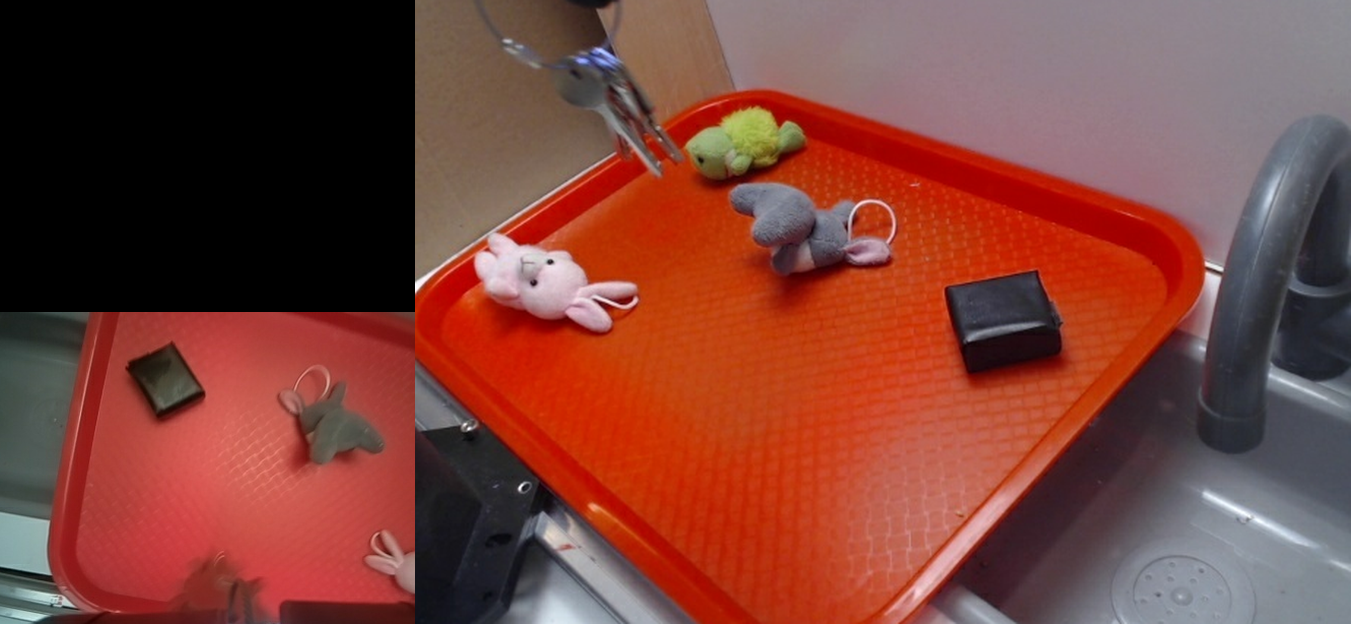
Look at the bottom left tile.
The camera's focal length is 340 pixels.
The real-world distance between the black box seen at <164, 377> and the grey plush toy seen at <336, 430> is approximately 5.4 inches.
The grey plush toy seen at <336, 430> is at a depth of 9.7 inches.
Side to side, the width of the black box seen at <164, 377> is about 1.6 inches.
